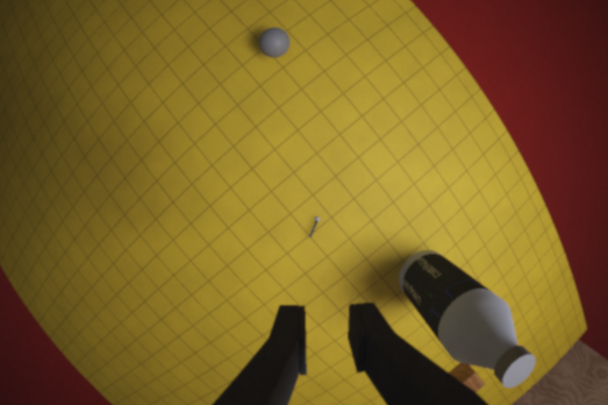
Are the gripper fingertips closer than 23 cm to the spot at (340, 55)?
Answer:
no
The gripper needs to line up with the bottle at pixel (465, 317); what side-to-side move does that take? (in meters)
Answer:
right by 0.118 m
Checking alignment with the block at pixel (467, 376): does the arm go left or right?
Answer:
right
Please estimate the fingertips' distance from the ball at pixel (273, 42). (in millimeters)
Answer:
267 mm
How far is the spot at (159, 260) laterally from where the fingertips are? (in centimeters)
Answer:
left by 18.6 cm
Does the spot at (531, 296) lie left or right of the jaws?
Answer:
right
